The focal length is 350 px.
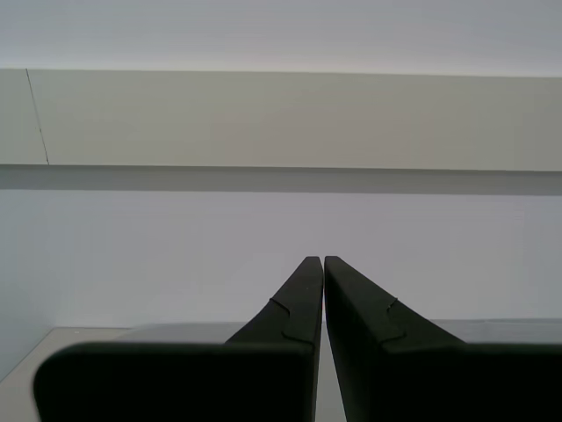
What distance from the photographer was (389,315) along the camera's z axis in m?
0.07

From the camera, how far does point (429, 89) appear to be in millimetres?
435

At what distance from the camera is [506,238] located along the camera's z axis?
0.55 m

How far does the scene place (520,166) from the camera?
47.4 centimetres

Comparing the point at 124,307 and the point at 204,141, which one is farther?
the point at 124,307

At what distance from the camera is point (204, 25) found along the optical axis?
1.427 ft

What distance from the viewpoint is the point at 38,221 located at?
52.5cm

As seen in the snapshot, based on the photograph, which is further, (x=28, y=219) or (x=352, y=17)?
(x=28, y=219)

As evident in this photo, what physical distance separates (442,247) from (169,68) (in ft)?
1.58

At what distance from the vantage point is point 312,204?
0.52 m

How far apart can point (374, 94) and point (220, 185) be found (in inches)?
9.75

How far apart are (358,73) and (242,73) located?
0.472 ft

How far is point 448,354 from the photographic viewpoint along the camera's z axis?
3.7 cm

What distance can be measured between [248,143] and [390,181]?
0.22 meters

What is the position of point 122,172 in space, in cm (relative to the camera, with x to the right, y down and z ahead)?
(-24.2, -6.0, 50.2)

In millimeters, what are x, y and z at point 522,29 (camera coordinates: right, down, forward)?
(303, -238, 441)

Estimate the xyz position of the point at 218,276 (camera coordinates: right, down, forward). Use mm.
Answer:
(-114, 102, 562)

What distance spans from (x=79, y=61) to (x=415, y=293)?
1.985 ft

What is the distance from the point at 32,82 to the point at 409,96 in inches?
18.54

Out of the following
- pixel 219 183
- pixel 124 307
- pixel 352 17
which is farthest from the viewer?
pixel 124 307

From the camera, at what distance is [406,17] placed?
435 mm

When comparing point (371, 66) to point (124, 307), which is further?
point (124, 307)

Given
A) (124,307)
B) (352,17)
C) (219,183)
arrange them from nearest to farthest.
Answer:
(352,17)
(219,183)
(124,307)
